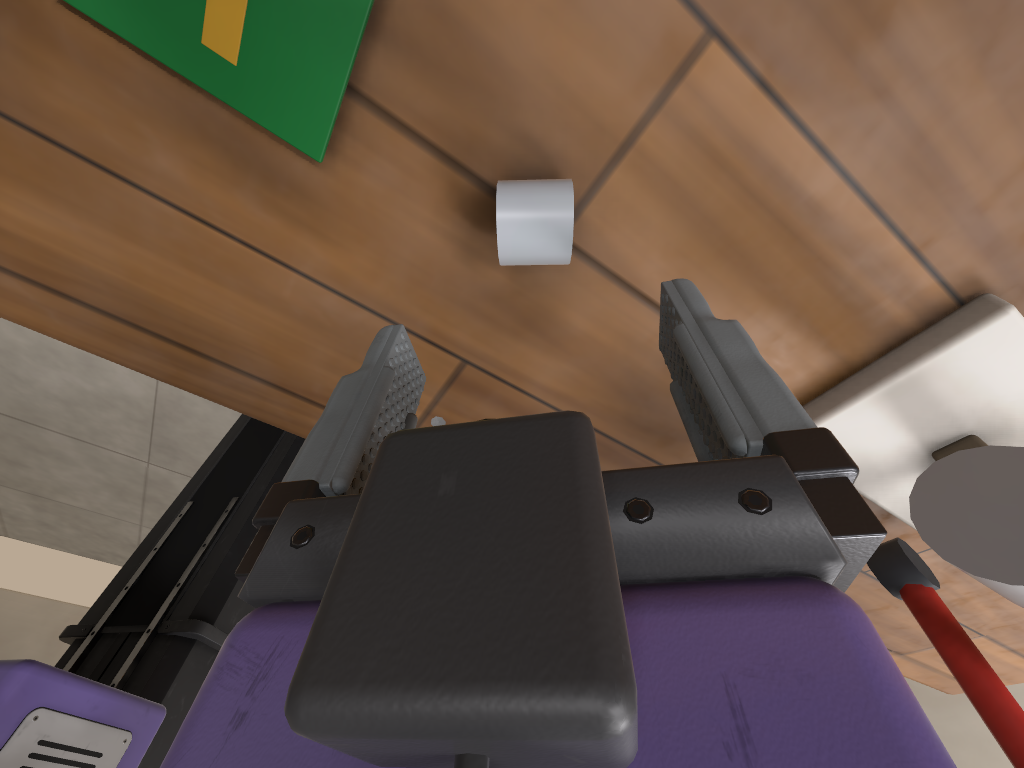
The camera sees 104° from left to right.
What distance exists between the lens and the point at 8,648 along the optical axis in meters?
2.435

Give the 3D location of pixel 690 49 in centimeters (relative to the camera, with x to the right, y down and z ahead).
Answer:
(6.5, -12.2, 14.8)

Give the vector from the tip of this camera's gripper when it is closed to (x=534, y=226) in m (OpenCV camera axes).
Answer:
(0.001, -0.042, 0.002)

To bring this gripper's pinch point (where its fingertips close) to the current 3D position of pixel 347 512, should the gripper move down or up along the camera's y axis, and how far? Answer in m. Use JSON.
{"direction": "down", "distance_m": 0.044}

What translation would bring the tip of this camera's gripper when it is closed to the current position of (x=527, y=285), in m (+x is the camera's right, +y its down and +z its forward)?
(0.000, -0.032, 0.054)

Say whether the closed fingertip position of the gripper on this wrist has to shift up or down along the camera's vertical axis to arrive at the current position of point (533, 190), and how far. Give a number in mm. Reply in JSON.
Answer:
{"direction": "up", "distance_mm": 57}

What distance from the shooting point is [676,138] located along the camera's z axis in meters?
0.166

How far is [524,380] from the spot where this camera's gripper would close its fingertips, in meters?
0.096

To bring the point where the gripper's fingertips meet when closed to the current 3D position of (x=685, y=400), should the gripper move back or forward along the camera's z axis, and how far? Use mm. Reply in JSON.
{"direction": "back", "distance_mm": 31}

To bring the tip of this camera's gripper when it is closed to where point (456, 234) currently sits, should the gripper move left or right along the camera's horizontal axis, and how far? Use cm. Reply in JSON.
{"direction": "left", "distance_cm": 3.4}

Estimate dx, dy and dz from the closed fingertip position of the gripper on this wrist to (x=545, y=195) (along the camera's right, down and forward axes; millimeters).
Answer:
(5, -54, 0)

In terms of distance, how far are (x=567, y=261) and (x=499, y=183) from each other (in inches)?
1.63

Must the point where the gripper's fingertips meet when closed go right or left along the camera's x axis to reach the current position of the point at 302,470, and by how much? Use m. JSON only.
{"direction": "left", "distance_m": 0.061}

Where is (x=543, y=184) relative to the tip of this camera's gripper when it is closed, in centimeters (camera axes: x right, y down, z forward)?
(0.5, -6.0, 0.3)

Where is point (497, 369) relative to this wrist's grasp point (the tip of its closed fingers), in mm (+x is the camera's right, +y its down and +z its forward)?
(-17, 10, 90)

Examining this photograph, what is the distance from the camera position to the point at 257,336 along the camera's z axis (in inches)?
9.36

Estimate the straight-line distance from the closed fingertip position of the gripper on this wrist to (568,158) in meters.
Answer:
0.080

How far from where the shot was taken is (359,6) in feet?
0.455

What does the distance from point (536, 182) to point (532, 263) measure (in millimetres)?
31

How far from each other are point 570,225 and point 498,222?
0.092 ft
